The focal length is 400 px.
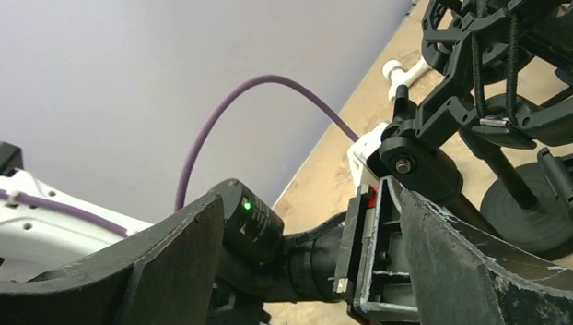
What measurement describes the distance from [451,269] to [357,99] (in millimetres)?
717

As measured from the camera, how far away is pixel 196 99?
2.488 feet

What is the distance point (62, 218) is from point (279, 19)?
59.0 centimetres

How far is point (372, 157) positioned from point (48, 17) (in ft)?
1.939

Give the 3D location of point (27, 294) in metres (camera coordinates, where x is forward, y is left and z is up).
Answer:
(0.055, 0.034, -0.017)

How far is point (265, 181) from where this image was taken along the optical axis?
0.844 meters

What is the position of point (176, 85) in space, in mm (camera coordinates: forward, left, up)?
(739, 199, 140)

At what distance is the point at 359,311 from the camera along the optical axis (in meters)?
0.246

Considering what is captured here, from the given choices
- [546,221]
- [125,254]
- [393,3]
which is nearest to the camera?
[125,254]

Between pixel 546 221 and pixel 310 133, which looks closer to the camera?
pixel 546 221

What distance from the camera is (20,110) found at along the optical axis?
0.649 meters

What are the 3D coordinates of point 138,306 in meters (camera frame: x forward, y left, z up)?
(0.083, 0.030, -0.029)

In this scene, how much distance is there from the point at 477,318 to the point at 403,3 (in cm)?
96.0

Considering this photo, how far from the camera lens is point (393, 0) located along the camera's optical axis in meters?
0.905

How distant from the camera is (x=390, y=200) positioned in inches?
11.28

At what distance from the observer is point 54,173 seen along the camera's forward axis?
0.683 metres

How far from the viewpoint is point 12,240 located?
1.086ft

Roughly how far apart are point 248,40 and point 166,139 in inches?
9.69

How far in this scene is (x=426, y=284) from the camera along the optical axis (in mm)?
119

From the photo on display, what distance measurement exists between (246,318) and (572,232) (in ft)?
0.977

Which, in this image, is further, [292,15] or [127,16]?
[292,15]

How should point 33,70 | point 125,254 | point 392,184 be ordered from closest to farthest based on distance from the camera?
1. point 125,254
2. point 392,184
3. point 33,70
